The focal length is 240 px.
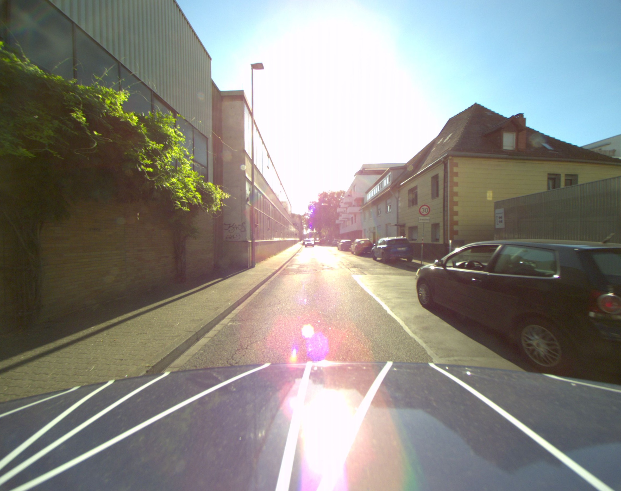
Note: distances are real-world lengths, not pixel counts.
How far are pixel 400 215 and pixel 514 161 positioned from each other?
8398 mm

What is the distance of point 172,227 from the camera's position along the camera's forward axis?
6.98 meters

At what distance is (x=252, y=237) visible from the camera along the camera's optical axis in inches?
473

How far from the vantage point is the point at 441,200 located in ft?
45.8

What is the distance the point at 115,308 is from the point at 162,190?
3.08m

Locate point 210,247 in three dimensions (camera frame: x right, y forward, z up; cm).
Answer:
(-417, 988, -8)

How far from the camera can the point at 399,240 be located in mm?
14216

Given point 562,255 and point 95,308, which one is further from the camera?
point 95,308

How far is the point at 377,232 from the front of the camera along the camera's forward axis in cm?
2966

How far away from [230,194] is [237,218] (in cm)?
121

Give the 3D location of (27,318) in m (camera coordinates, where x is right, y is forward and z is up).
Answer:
(-4.31, 3.61, -1.11)

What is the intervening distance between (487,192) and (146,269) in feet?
54.7

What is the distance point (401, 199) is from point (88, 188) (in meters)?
20.5

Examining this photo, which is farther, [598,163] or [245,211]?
[598,163]

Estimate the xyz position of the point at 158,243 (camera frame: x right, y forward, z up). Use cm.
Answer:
(-435, 675, 6)

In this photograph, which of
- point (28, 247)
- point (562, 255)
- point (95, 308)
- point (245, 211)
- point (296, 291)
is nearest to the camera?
point (562, 255)

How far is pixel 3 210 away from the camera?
11.3ft

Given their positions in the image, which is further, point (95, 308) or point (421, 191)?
point (421, 191)

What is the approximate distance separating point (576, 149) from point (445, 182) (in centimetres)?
1007

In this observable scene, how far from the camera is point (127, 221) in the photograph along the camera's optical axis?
18.7ft

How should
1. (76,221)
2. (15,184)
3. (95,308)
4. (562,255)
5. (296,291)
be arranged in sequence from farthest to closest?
(296,291) → (95,308) → (76,221) → (15,184) → (562,255)

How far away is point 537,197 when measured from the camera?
27.2 feet

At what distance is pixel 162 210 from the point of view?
21.6ft
